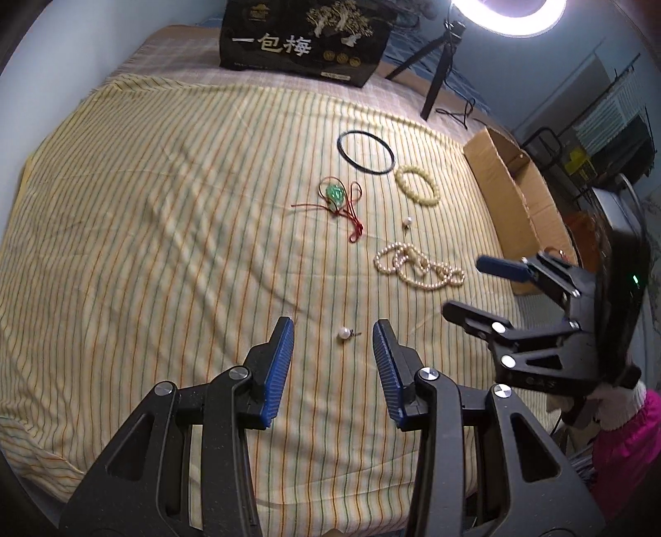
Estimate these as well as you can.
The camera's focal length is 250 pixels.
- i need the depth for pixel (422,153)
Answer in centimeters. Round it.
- Roughly 31cm.
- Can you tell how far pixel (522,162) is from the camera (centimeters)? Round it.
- Roughly 37cm.
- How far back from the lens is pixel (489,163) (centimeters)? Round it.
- Roughly 30cm.
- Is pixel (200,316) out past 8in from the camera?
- No.
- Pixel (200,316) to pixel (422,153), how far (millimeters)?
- Roughly 319mm.
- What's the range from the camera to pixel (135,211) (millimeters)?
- Roughly 158mm.
